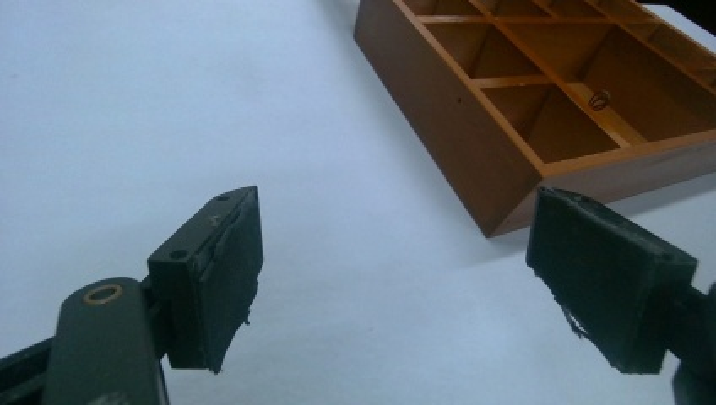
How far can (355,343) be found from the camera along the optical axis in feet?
0.48

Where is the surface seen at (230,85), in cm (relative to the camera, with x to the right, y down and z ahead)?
(-7.8, -7.2, 22.6)

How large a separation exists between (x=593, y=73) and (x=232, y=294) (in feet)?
1.14

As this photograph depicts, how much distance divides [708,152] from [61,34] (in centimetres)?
40.3

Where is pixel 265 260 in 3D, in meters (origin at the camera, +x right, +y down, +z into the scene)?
(-0.040, 0.026, 0.160)

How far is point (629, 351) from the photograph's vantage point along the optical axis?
69mm

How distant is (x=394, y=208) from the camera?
0.19 m

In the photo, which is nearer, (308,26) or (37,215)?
(37,215)

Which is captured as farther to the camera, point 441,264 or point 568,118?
point 568,118

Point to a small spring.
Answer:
[600, 100]

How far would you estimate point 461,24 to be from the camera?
231mm

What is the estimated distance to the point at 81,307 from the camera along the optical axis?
2.32 inches

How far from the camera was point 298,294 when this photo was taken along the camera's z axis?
0.503ft

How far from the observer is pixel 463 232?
0.19 meters

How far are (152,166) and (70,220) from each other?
0.04 meters

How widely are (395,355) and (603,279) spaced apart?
92mm

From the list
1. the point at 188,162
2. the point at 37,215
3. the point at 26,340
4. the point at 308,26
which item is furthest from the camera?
the point at 308,26

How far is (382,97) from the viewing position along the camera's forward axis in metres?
0.25
